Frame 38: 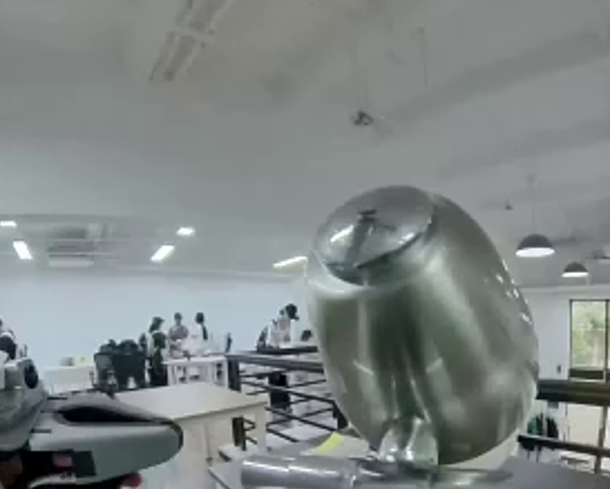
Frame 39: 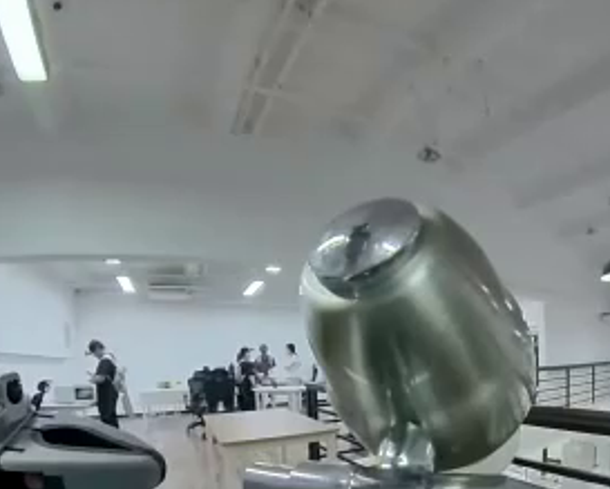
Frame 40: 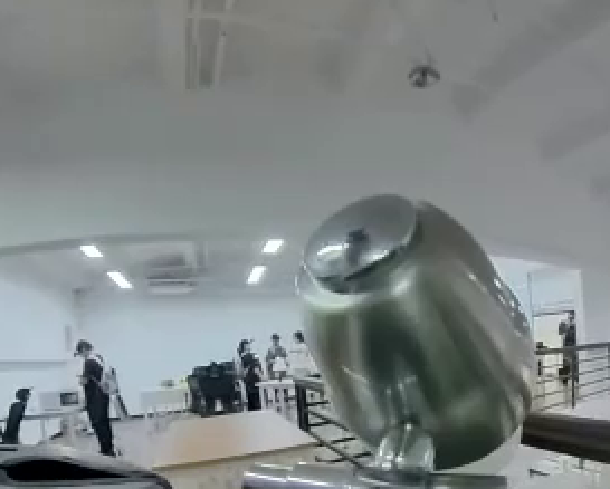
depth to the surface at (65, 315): 6.41 m.
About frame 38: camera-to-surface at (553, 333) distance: 6.62 m.
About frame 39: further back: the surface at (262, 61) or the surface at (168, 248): The surface at (168, 248).
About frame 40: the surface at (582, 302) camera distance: 4.19 m.
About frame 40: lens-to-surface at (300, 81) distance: 3.20 m.
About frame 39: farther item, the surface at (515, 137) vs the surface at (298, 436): The surface at (515, 137).
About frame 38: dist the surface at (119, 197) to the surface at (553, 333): 8.64 m.
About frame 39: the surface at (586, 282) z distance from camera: 5.54 m.
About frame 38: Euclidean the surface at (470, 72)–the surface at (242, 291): 6.02 m.
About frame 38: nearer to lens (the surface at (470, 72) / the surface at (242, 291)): The surface at (470, 72).
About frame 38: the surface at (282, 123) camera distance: 3.86 m.
